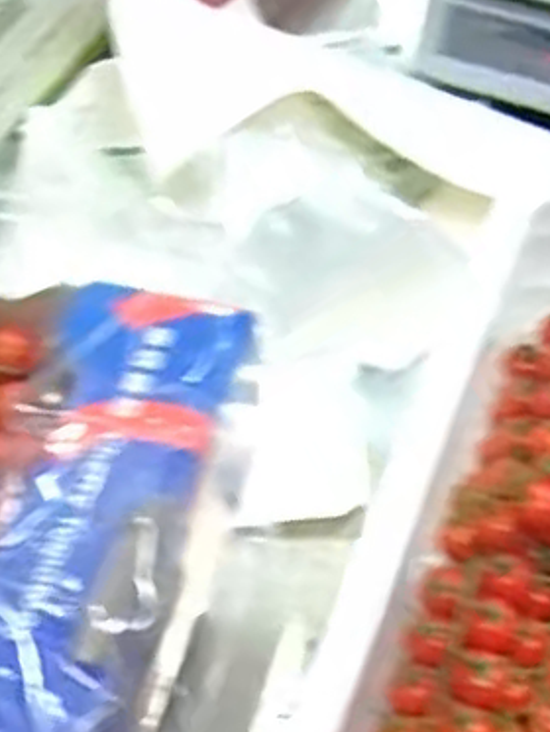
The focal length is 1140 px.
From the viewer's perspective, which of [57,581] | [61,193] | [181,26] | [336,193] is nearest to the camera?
[57,581]

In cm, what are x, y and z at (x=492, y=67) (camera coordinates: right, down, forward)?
(17.6, -24.3, 91.7)

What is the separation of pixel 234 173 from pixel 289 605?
0.922 ft

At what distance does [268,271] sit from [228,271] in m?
0.026

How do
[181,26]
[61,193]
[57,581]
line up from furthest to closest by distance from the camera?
[181,26] > [61,193] > [57,581]

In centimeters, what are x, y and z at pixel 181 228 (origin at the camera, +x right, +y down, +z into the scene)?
(-6.1, -9.1, 75.8)

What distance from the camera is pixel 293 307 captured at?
77.8 cm

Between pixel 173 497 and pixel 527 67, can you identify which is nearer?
pixel 173 497

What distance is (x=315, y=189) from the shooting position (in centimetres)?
74.9

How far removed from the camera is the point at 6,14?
0.845m

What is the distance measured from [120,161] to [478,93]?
29.7 cm

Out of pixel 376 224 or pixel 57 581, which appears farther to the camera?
pixel 376 224

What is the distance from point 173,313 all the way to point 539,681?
0.255 meters

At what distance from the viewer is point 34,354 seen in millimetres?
552

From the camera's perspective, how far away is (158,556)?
0.456 meters

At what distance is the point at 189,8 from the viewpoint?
3.239ft

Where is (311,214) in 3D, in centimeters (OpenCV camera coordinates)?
(2.4, -10.0, 75.5)

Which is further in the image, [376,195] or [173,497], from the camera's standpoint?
[376,195]

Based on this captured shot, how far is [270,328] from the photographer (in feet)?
2.553

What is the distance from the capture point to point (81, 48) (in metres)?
0.954

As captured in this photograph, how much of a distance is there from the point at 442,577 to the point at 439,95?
0.494 m

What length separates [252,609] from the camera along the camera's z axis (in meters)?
0.681

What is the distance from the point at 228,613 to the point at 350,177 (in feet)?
0.952
